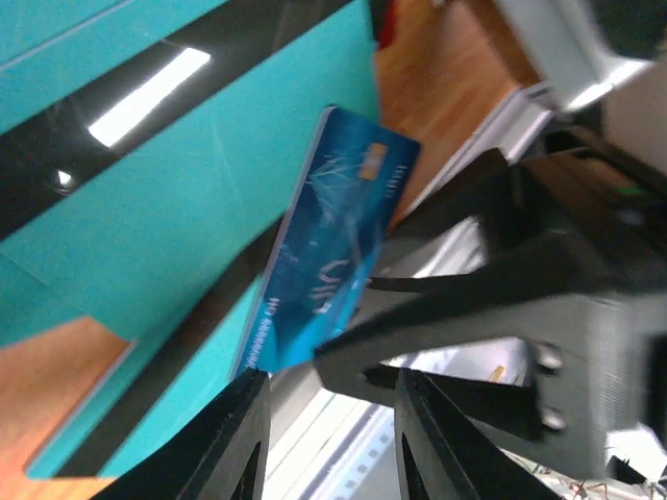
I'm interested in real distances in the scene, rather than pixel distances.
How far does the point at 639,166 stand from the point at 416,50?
0.066 metres

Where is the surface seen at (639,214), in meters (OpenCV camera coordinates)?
(0.069, -0.007, 0.091)

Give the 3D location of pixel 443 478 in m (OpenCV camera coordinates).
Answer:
(0.017, 0.035, 0.061)

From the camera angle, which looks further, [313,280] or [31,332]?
[313,280]

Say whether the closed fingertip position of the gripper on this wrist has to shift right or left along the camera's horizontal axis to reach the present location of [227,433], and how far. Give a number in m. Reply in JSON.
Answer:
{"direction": "left", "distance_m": 0.017}

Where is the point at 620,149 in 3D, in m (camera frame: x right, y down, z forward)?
(0.083, -0.028, 0.116)

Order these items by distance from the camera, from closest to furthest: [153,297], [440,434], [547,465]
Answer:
[440,434] → [153,297] → [547,465]

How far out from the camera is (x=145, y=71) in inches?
2.57

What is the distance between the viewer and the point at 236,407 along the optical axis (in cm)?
7.3

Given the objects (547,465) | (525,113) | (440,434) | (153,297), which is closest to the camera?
(440,434)

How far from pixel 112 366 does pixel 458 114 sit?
0.133 metres

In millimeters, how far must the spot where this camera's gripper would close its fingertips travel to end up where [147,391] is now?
45

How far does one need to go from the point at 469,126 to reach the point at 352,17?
0.084 metres

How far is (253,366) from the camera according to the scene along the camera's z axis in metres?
0.126

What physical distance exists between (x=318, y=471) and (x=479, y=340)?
145 millimetres

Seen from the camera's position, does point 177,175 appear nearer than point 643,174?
Yes

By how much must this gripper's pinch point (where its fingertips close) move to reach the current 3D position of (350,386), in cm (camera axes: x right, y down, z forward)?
(0.6, 1.0, 3.1)

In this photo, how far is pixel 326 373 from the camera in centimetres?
12.8

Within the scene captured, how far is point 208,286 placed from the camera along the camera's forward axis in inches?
3.81

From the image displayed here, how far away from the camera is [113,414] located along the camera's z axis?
9.4 cm

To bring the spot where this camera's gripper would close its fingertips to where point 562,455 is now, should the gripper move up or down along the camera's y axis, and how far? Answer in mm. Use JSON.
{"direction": "down", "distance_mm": 20}

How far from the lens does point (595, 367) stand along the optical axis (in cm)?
8.8

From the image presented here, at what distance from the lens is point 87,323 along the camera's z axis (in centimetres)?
7.8

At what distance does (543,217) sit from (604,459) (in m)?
0.064

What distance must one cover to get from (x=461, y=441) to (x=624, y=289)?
1.75 inches

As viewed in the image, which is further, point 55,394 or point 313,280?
point 313,280

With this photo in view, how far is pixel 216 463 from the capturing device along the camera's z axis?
0.197 feet
